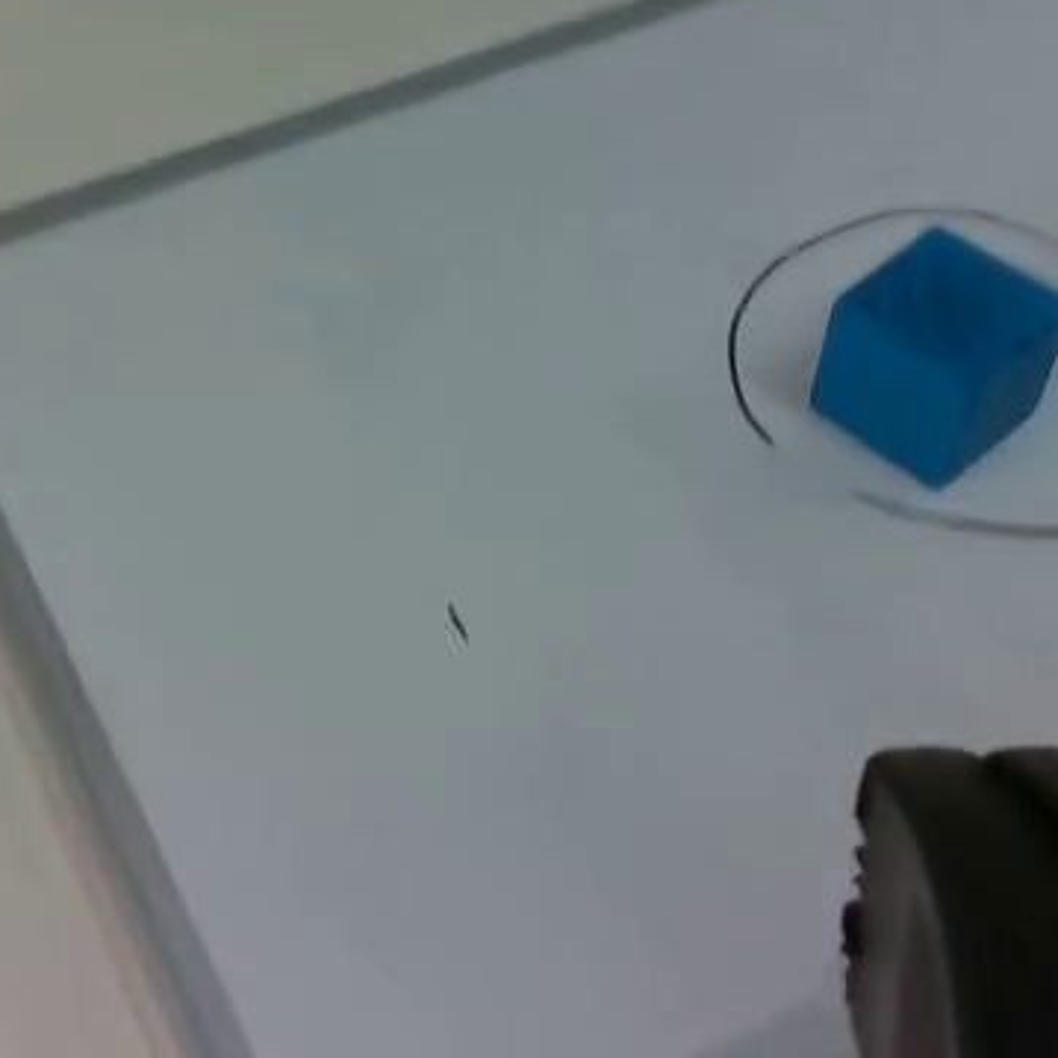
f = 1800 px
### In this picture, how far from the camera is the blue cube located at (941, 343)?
20.8 in.

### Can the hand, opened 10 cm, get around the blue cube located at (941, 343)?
Yes.

